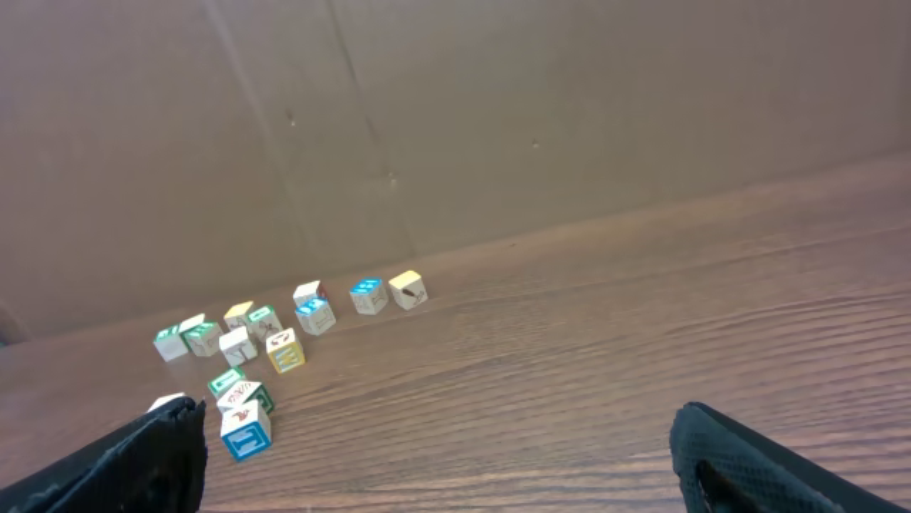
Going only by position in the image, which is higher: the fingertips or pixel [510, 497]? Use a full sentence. The fingertips are higher in the image.
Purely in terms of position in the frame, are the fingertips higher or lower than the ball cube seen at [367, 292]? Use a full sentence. In the frame, the fingertips appear lower than the ball cube seen at [367, 292].
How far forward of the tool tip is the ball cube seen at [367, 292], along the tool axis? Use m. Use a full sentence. The along-axis distance from the fingertips to the ball cube seen at [367, 292] works out to 0.388 m.
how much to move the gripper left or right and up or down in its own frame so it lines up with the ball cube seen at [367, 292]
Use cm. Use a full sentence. The sideways and vertical offset from the gripper's axis to the ball cube seen at [367, 292] is 9.8 cm left and 18.7 cm down.
